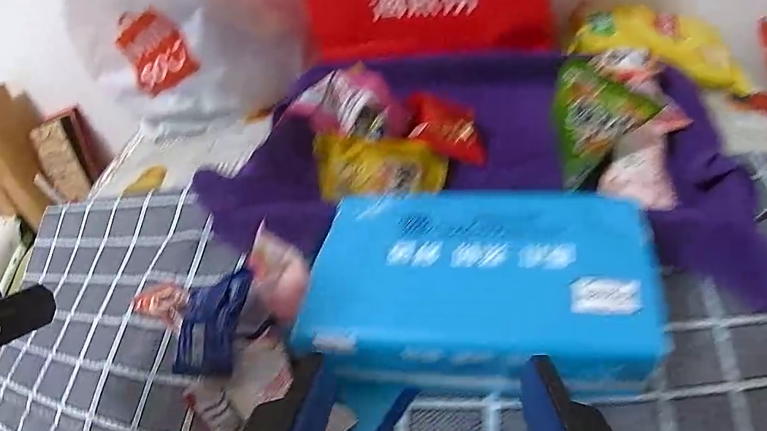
Query: If I flick the purple cloth near (711, 236) sideways toward whichever left-or-right border of the image is closest, does it go right or left?
Result: Right.
Query: After a quarter turn to the left, which edge would the green snack packet near (593, 110) be closer to, the bottom or top?
Result: Top.
